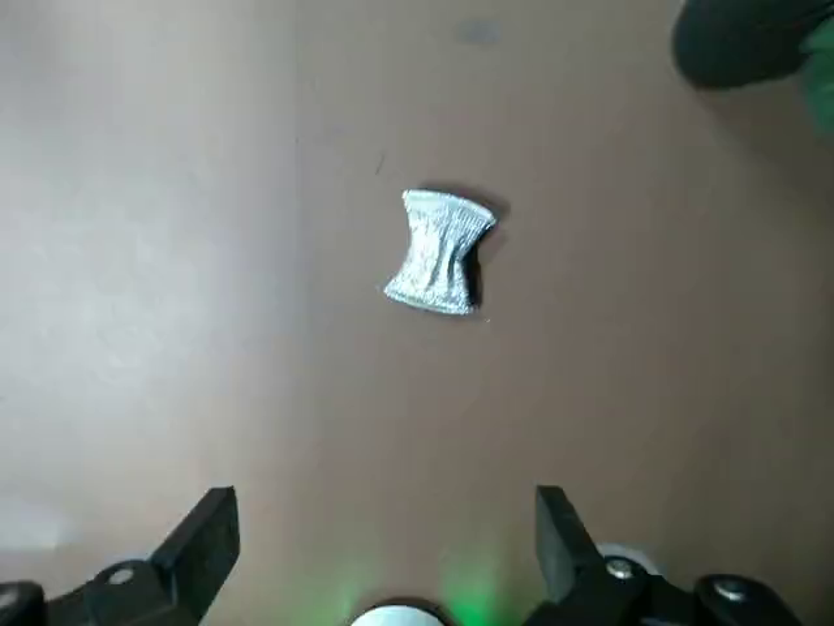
the cloth at (441,252) approach depth from the jaw tips = 37 cm
lateral correction for the cloth at (441,252) = 3 cm right
